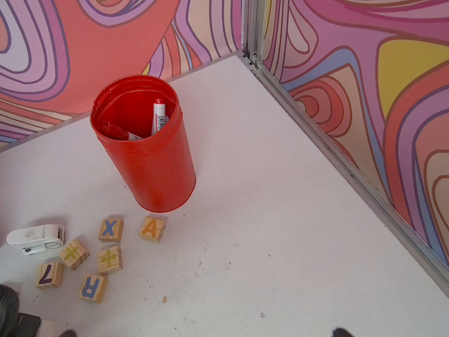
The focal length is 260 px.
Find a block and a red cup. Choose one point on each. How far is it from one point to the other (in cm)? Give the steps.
Block: pixel (153, 228), depth ~ 38.3 cm
Red cup: pixel (145, 146), depth ~ 28.8 cm
Offset in the image plane ~ 9.6 cm
Depth offset = 38.3 - 28.8 = 9.5 cm
Total distance = sqrt(offset in the image plane**2 + depth offset**2) = sqrt(9.6**2 + 9.5**2) = 13.5 cm
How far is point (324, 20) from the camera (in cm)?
40.2
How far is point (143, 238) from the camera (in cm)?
39.0
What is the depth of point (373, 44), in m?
0.344
